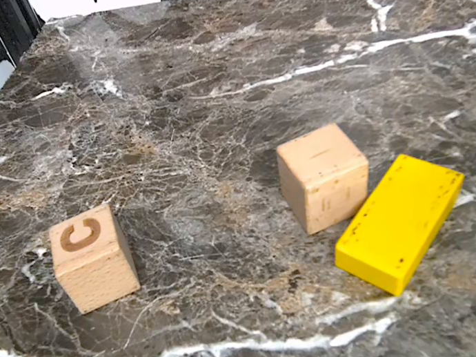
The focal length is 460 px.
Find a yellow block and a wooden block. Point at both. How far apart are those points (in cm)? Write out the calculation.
Yellow block: pixel (386, 240), depth ≈ 18.4 cm
Wooden block: pixel (92, 255), depth ≈ 19.4 cm
Difference in the image plane ≈ 11.9 cm
Depth difference = 19.4 - 18.4 = 1.0 cm
Straight-line distance = √(difference in the image plane² + depth difference²) = √(11.9² + 1.0²) = 11.9 cm
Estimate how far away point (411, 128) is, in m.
0.240
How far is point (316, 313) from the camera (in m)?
0.187
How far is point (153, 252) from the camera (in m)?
0.227
